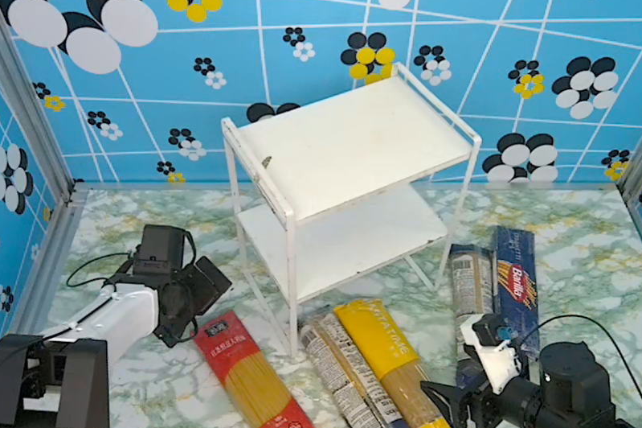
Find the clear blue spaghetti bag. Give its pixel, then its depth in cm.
(334, 357), 94.2 cm
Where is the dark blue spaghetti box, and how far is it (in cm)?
(509, 244), 108.3 cm
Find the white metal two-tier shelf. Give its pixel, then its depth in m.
(333, 188), 0.766 m
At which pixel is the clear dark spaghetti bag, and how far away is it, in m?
(472, 268), 1.055 m
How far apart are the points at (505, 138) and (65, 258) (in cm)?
89.0
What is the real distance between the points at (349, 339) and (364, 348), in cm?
3.0
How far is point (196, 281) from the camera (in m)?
0.890
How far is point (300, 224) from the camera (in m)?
0.732
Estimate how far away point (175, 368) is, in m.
0.971
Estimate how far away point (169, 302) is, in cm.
73.1
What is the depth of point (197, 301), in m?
0.882
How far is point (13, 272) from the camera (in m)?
1.108
